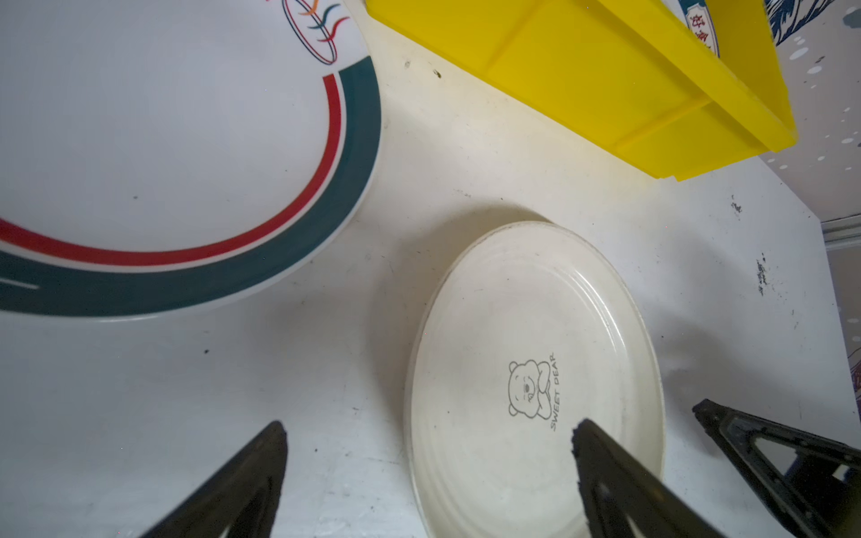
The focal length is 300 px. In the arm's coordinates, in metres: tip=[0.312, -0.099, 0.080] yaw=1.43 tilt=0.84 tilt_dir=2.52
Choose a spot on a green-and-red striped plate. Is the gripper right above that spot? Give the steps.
Green-and-red striped plate: at (163, 139)
Going straight down, the gripper lands at: (364, 404)
Error right in the picture ≈ -0.096 m
Error up in the picture ≈ 0.109 m
Picture right, in the arm's axes = (cos(yaw), sin(yaw)) = (cos(1.43), sin(1.43)) = (0.140, 0.990)
Picture up, in the arm's axes = (-sin(yaw), cos(yaw)) = (-0.990, 0.140)
Move = error right * picture right + error up * picture up = -0.096 * (0.140, 0.990) + 0.109 * (-0.990, 0.140) = (-0.121, -0.080) m
New position = tip + move = (0.312, -0.099) + (-0.121, -0.080) = (0.191, -0.179) m
Length of the move = sqrt((-0.121)^2 + (-0.080)^2) = 0.145 m
Lined up (within 0.02 m)? 0.145 >= 0.02, so no
